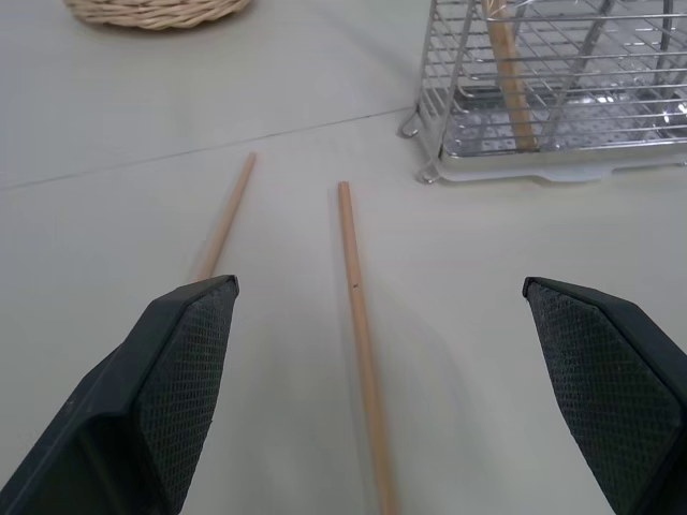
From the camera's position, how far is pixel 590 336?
7.6 centimetres

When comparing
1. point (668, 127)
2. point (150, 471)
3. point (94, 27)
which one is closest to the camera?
point (150, 471)

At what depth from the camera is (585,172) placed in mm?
284

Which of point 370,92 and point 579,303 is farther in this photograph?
point 370,92

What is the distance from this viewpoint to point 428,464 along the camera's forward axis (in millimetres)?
161

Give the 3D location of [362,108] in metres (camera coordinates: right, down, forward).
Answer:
(0.017, -0.120, 0.340)

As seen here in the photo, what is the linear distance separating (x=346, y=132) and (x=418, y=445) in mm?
227

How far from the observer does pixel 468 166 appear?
0.887 ft

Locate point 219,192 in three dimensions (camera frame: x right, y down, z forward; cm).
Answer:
(-7.5, -4.2, 26.7)

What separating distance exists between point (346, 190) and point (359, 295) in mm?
82

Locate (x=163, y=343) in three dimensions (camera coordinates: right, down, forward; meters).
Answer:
(-0.027, 0.013, 0.065)

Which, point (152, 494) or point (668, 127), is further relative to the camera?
point (668, 127)

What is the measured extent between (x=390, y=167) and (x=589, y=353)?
227mm

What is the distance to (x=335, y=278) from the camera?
8.75 inches

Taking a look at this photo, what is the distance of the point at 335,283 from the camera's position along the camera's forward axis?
21.9 centimetres

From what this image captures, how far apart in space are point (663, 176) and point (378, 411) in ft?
0.869

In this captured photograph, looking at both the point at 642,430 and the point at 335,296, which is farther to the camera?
the point at 335,296

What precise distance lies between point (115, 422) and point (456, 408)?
148 millimetres

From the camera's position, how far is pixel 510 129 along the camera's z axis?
0.875ft

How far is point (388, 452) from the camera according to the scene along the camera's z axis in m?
0.164

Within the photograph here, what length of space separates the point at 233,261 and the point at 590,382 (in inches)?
7.26

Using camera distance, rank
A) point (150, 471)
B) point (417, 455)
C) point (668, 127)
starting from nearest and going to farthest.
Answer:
point (150, 471) → point (417, 455) → point (668, 127)

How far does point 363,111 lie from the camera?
0.337 m
